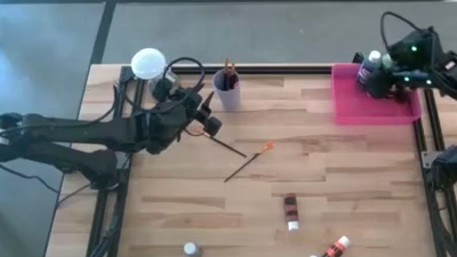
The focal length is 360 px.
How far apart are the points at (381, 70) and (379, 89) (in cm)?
4.7
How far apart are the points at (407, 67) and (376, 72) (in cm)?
6.9
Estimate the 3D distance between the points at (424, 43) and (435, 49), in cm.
2.6
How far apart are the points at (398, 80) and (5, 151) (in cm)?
84.6
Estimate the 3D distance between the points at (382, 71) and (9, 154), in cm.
80.6
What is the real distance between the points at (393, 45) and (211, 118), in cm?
45.9
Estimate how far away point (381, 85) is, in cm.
86.1
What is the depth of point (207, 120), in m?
0.869
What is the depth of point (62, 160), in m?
0.817
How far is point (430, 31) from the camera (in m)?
0.776
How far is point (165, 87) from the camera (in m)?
0.870
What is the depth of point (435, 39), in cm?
75.0
